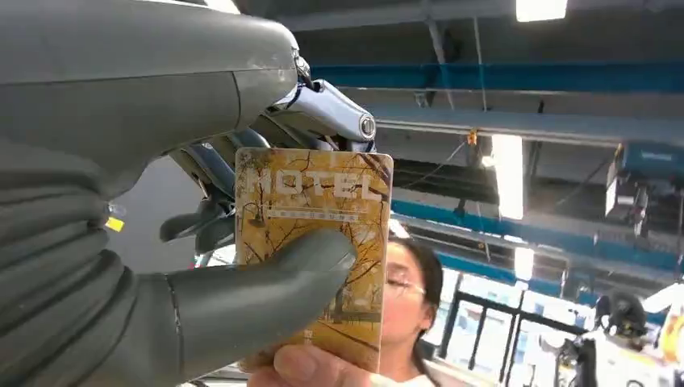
(1) How far from the point at (593, 139) is the point at (552, 349)?
[a] 72 cm [b] 115 cm
Solution: b
(2) How far from the point at (648, 353) is the point at (557, 368)?
[a] 155 cm [b] 72 cm [c] 34 cm
Solution: c
(3) How far from the point at (650, 334) is the point at (607, 312)?
[a] 16 cm [b] 22 cm
Solution: a
(4) Is the point at (557, 368) more than 110 cm from where the picture was taken?
[a] Yes [b] No
Solution: a
(5) Which object lies further away from the lens, the point at (607, 312) or the point at (593, 139)?
[a] the point at (593, 139) [b] the point at (607, 312)
Solution: a
